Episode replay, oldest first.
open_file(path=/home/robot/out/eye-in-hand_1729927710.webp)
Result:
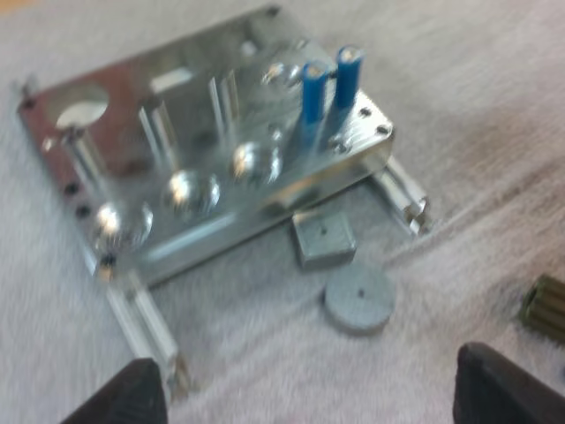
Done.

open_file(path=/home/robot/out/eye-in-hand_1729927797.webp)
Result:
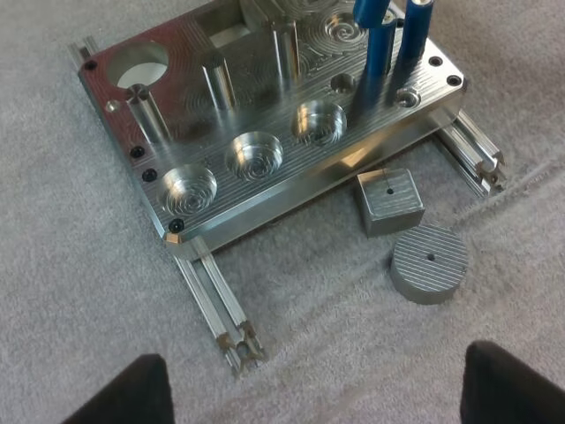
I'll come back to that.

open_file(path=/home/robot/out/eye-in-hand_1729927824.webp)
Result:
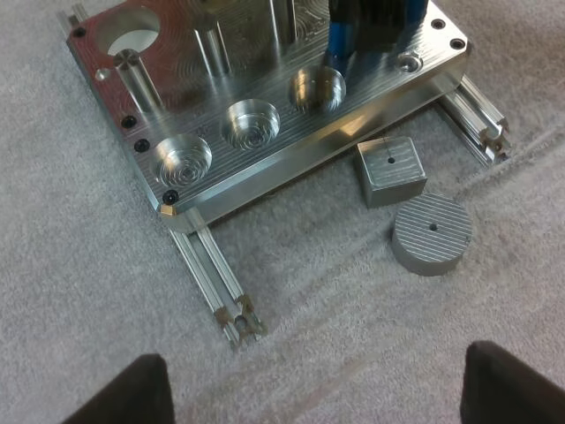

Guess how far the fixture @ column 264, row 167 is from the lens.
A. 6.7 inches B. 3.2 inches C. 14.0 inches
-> C.
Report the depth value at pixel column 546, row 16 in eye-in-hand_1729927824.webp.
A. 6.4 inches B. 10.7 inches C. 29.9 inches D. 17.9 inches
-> D.
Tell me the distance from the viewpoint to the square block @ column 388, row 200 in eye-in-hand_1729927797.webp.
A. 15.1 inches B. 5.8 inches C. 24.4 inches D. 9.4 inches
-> A.
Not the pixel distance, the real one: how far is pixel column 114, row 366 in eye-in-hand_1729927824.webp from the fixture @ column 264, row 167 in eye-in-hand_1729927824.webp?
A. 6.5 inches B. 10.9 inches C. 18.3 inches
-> A.
